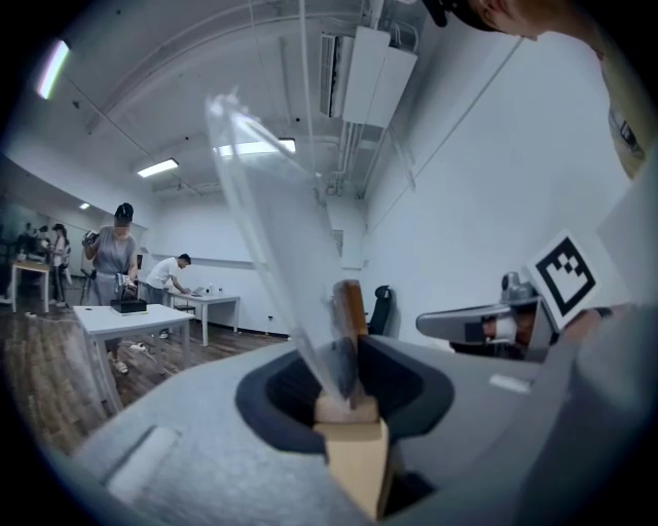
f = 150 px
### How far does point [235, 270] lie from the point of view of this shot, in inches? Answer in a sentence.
Relative to the camera, point [235, 270] sits at a depth of 108in.

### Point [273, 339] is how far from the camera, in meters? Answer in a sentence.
The estimated depth of point [273, 339] from the camera is 2.51m.

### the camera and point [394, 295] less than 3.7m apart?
yep

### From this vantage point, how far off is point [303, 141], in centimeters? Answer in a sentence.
Seen from the camera, point [303, 141] lies at a depth of 185cm.

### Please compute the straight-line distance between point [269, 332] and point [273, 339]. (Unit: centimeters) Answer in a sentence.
The distance from point [269, 332] to point [273, 339] is 20cm.

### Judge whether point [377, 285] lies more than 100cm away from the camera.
yep

